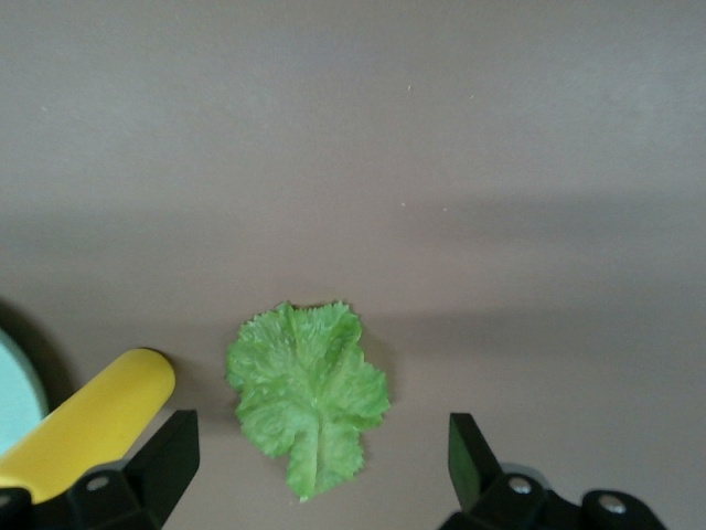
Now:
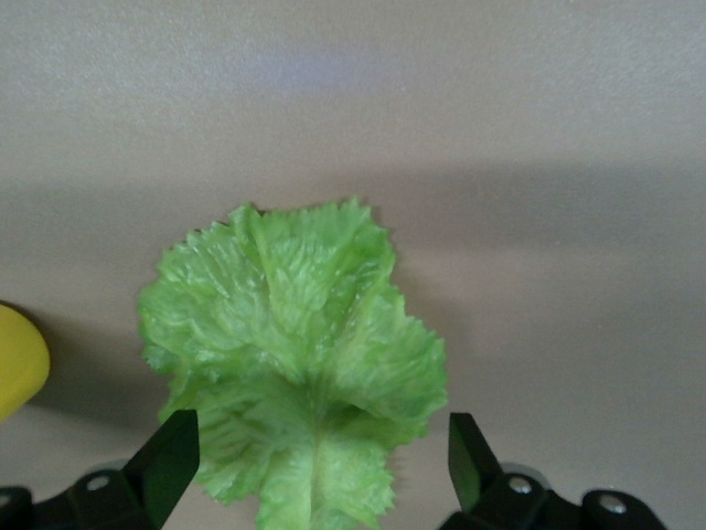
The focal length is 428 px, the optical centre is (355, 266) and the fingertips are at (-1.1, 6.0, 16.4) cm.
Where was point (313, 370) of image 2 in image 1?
[318, 388]
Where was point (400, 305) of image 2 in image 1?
[362, 356]
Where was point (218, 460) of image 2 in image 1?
[269, 435]
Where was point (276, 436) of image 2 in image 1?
[298, 424]
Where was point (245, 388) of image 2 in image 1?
[282, 397]
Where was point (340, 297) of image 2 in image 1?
[333, 350]
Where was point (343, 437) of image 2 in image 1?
[334, 426]
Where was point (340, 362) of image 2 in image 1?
[332, 384]
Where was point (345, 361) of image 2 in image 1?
[335, 383]
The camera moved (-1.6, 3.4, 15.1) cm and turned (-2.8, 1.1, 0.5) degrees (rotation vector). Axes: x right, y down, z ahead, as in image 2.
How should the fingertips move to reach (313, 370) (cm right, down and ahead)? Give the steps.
Same point in image 1: (318, 388)
Lens distortion: small
Corrected for the turn = (318, 388) rotated by (2.8, -1.1, -0.5) degrees = (311, 366)
Disparity in y = 366 - 370 = -4 px, too small to triangulate
Estimated depth ~ 16.2 cm
Right of the camera = (x - centre x) * depth / focal length = (313 - 355) * 16.2 / 428 = -1.6 cm
Down from the camera = (y - centre y) * depth / focal length = (370 - 266) * 16.2 / 428 = 3.9 cm
Offset = (right, down, depth) - fingertips = (-1.6, 3.9, 16.2) - (-1.1, 6.0, 16.4) = (-0.5, -2.1, -0.2) cm
Between the fingers? no
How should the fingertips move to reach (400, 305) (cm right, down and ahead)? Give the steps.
Same point in image 1: (362, 356)
Lens distortion: small
Corrected for the turn = (362, 356) rotated by (2.8, -1.1, -0.5) degrees = (354, 334)
Disparity in x = 354 - 400 = -46 px
Pixels from centre = 354 - 355 = -1 px
Depth = (focal length * move right - pixels from centre * move ahead) / disparity = (428 * (-1.6) - (-1) * 15.1) / (-46) = (-684.8 - (-15.1)) / (-46) = -669.7 / (-46) = 14.6 cm
Right of the camera = (x - centre x) * depth / focal length = (400 - 355) * 14.6 / 428 = 1.5 cm
Down from the camera = (y - centre y) * depth / focal length = (305 - 266) * 14.6 / 428 = 1.3 cm
Offset = (right, down, depth) - fingertips = (1.5, 1.3, 14.6) - (-1.1, 6.0, 16.4) = (2.6, -4.7, -1.8) cm
Between the fingers? no
